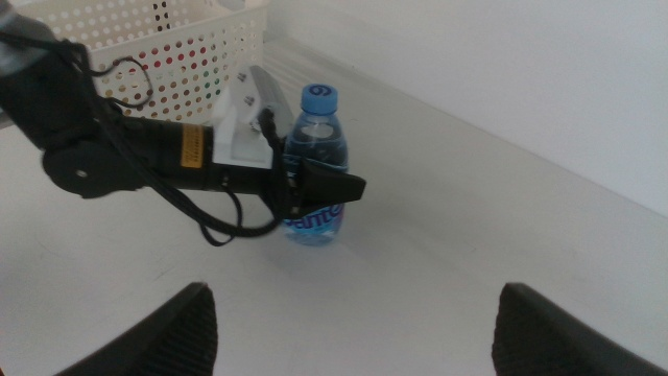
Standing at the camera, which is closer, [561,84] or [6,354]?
[6,354]

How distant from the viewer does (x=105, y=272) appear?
17.59 inches

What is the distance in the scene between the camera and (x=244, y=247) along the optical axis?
1.572ft

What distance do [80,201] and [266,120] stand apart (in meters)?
0.288

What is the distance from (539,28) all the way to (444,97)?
0.557 feet

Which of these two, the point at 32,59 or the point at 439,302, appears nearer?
the point at 32,59

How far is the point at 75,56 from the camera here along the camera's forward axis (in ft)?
1.048

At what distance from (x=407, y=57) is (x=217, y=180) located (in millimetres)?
422

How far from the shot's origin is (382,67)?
748mm

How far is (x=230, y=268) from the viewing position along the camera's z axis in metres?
0.457

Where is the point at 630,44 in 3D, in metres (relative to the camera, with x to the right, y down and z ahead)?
(0.306, -0.148, 0.489)

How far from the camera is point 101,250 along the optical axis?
18.44 inches

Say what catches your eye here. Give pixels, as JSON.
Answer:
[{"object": "small clear blue-capped water bottle", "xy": [314, 166]}]

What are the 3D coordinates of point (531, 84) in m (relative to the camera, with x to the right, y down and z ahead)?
(0.244, -0.128, 0.585)

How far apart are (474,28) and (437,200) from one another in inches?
9.12

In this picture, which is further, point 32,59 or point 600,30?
point 600,30

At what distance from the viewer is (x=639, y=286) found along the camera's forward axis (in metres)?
0.455

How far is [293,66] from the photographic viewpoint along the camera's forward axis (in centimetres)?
80.6
